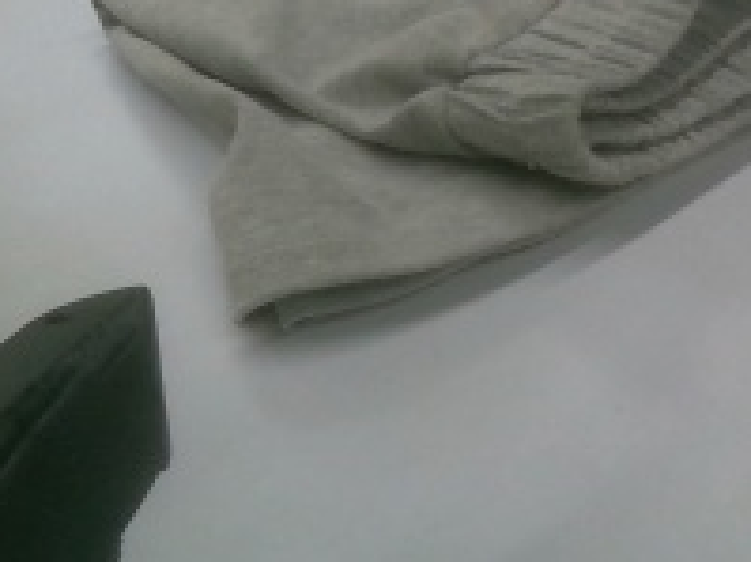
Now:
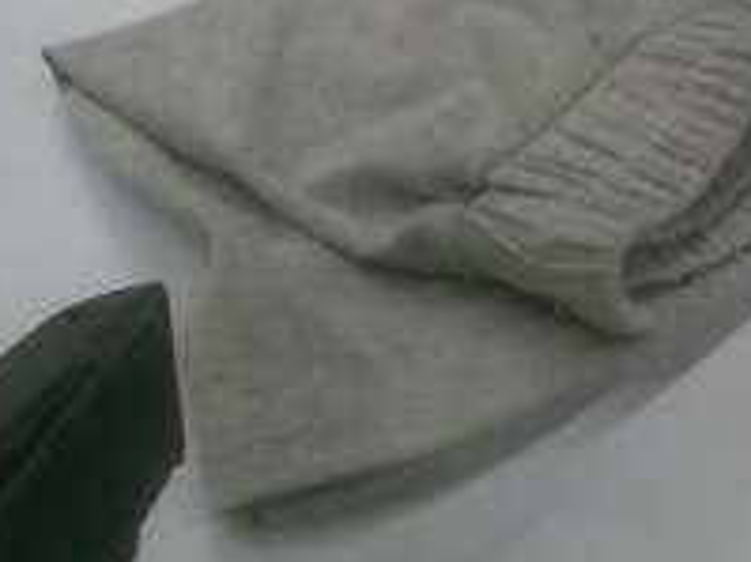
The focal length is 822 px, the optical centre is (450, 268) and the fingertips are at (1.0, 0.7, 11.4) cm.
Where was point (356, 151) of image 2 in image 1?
[360, 58]
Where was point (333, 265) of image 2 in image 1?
[342, 146]
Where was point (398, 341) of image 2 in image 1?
[395, 198]
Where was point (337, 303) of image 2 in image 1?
[345, 173]
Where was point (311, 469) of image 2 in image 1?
[321, 275]
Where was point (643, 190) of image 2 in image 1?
[600, 65]
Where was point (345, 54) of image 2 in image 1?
out of view
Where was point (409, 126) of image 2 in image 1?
[405, 34]
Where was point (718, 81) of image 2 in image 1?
out of view
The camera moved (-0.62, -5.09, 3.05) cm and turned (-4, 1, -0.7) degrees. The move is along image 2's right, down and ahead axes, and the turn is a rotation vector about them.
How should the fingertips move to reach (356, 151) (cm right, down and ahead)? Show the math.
Same point in image 1: (360, 58)
Lens distortion: small
Corrected for the turn = (360, 58) rotated by (4, -1, 0.7) degrees = (346, -6)
Shift in y = -6 − 151 = -157 px
Pixels from centre = -6 − 268 = -274 px
Depth = (focal length × move down − pixels from centre × move ahead) ÷ shift = (822 × (-5.09) − (-274) × 3.05) ÷ (-157) = (-4183.98 − (-835.7)) ÷ (-157) = -3348.28 ÷ (-157) = 21.3 cm
Right of the camera = (x − centre x) × depth ÷ focal length = (356 − 450) × 21.3 ÷ 822 = -2.4 cm
Down from the camera = (y − centre y) × depth ÷ focal length = (151 − 268) × 21.3 ÷ 822 = -3.0 cm
From the fingertips = (right, down, depth) − fingertips = (-2.4, -3.0, 21.3) − (1.0, 0.7, 11.4) = (-3.4, -3.7, 9.9) cm
Between the fingers? no
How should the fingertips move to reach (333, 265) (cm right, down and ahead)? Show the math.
Same point in image 1: (342, 146)
Lens distortion: small
Corrected for the turn = (342, 146) rotated by (4, -1, 0.7) degrees = (328, 85)
Shift in y = 85 − 265 = -180 px
Pixels from centre = 85 − 268 = -183 px
Depth = (focal length × move down − pixels from centre × move ahead) ÷ shift = (822 × (-5.09) − (-183) × 3.05) ÷ (-180) = (-4183.98 − (-558.15)) ÷ (-180) = -3625.83 ÷ (-180) = 20.1 cm
Right of the camera = (x − centre x) × depth ÷ focal length = (333 − 450) × 20.1 ÷ 822 = -2.9 cm
Down from the camera = (y − centre y) × depth ÷ focal length = (265 − 268) × 20.1 ÷ 822 = -0.1 cm
From the fingertips = (right, down, depth) − fingertips = (-2.9, -0.1, 20.1) − (1.0, 0.7, 11.4) = (-3.9, -0.8, 8.7) cm
Between the fingers? no
